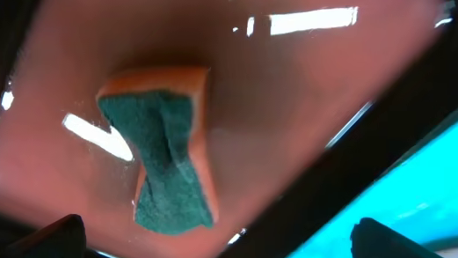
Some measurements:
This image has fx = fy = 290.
Seen from the wrist camera, the sponge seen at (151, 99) is offset from the fingertips by 0.030 metres to the left.
